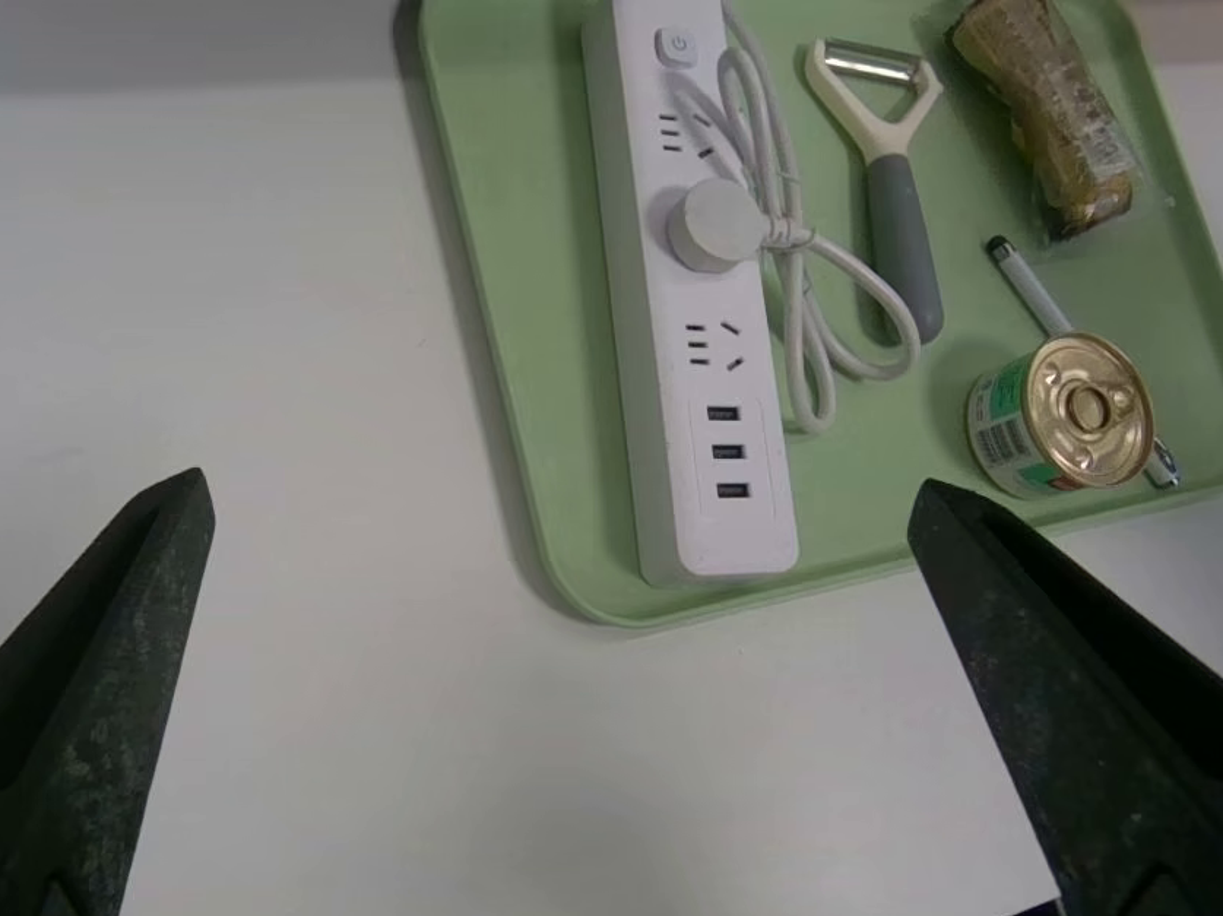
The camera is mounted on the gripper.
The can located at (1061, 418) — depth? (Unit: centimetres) About 37.4 cm
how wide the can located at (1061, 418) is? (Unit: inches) About 2.9 in
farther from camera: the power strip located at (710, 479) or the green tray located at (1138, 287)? The green tray
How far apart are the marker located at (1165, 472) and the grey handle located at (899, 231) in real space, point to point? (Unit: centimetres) About 17.0 cm
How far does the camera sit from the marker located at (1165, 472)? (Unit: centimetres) About 42.1 cm
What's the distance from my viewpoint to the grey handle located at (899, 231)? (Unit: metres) About 0.391 m
